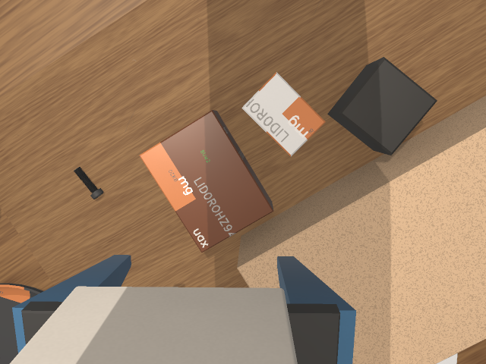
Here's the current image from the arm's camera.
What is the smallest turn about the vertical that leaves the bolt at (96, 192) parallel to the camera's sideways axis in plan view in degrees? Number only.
53
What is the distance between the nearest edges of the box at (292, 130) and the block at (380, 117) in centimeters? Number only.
1.3
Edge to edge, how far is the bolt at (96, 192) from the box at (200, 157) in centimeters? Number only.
4.7
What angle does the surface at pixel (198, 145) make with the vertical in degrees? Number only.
90
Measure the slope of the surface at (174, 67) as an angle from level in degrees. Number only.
0
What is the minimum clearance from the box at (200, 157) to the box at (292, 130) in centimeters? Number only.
1.8
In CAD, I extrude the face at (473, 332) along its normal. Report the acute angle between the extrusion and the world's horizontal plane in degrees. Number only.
90
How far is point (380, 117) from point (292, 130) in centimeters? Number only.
6.2
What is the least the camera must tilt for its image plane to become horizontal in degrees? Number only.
9
